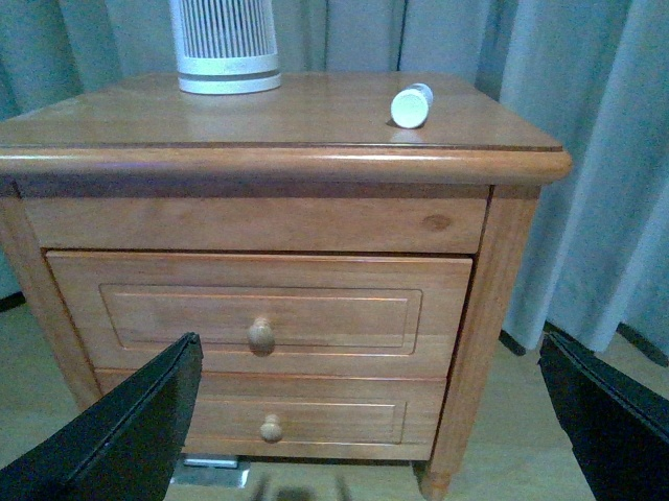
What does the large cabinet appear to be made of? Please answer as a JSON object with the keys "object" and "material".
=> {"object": "cabinet", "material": "wood"}
The spot at 107,21 or the spot at 554,151: which one is farther away from the camera? Reply in plain English.
=> Farther: the spot at 107,21
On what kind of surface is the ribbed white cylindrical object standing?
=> It is standing on the brown top of a wooden cabinet.
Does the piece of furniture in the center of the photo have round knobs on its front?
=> Yes, it does.
The small white medicine bottle @ 410,105 is how far from the spot at 111,17? Reply in plain English.
=> 0.556 metres or so.
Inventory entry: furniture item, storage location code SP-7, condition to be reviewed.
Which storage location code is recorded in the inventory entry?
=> Location code SP-7.
